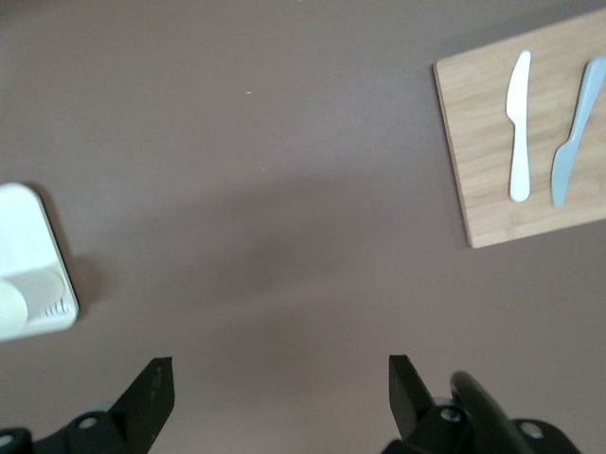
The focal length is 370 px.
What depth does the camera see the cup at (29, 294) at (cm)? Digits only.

48.8

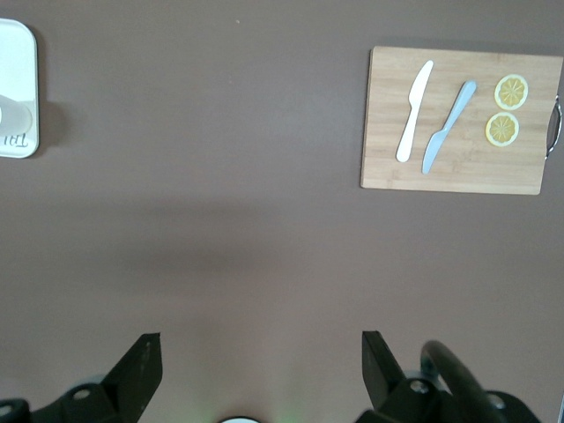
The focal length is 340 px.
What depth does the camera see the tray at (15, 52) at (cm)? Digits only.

56.0

